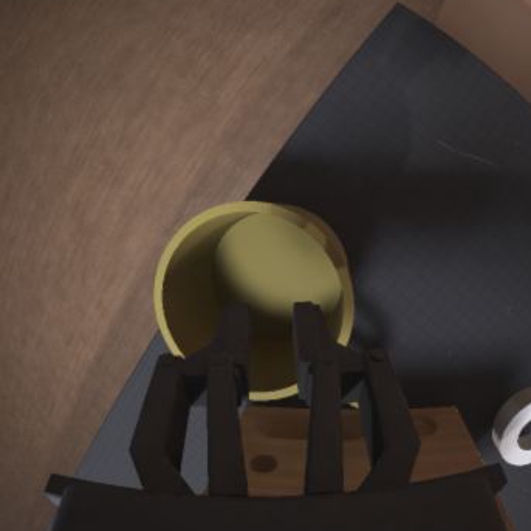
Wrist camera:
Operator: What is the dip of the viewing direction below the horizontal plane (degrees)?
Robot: approx. 75 deg
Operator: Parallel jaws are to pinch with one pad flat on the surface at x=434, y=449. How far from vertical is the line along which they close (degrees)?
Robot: approx. 90 deg
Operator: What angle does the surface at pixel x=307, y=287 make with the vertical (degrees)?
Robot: approx. 90 deg
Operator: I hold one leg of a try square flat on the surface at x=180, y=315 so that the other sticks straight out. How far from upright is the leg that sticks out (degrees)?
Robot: approx. 90 deg
